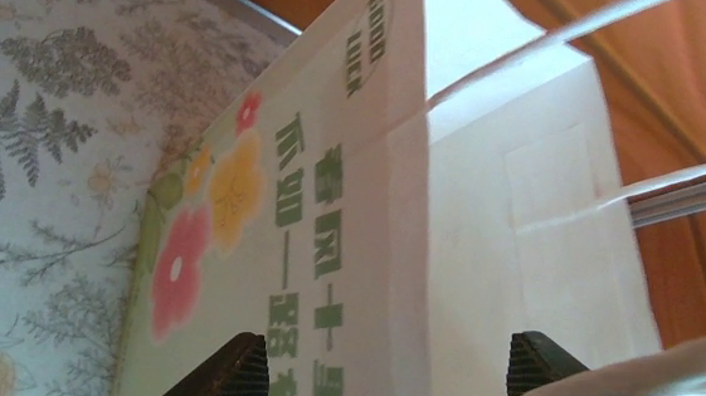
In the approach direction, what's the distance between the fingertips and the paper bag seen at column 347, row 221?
Depth-wise, along the approach, the paper bag seen at column 347, row 221 lies in front of the fingers by 51 millimeters.
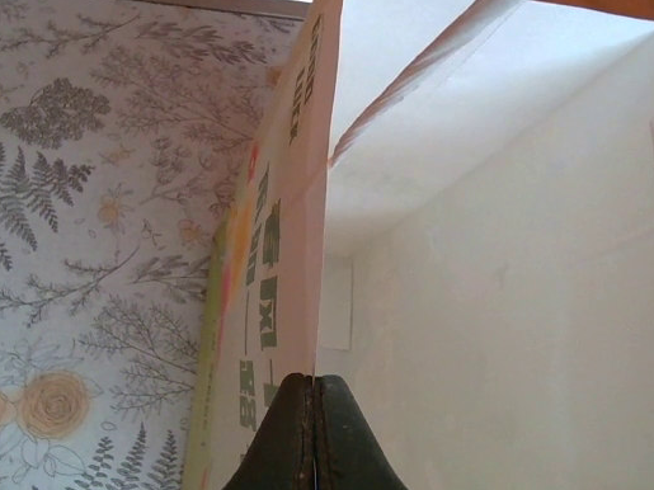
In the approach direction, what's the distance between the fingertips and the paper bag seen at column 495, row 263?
Depth-wise, along the approach, the paper bag seen at column 495, row 263 lies in front of the fingers by 128 millimeters.
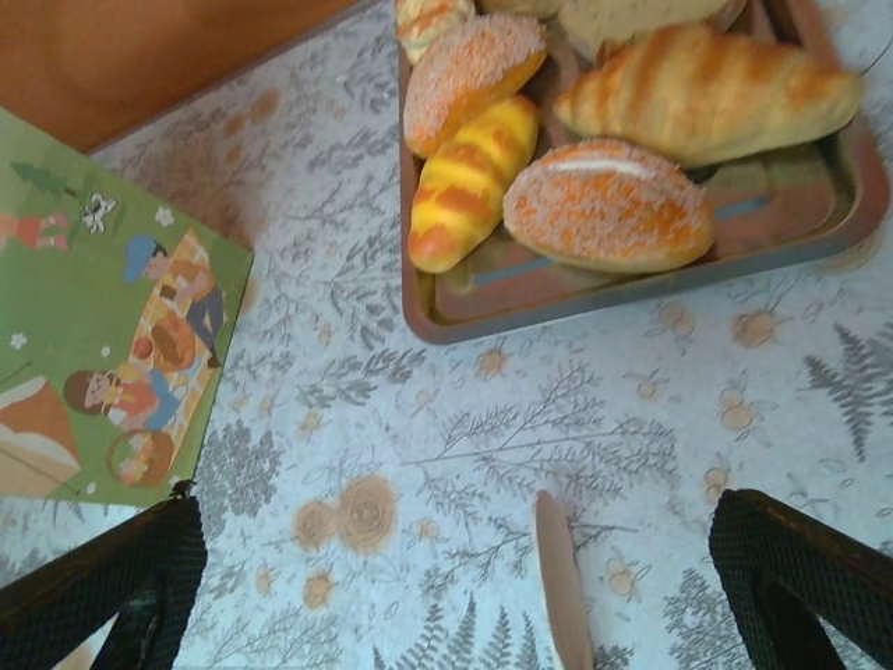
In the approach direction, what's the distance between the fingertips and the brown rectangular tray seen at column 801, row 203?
Depth-wise, along the approach, the brown rectangular tray seen at column 801, row 203 lies in front of the fingers by 199 millimeters.
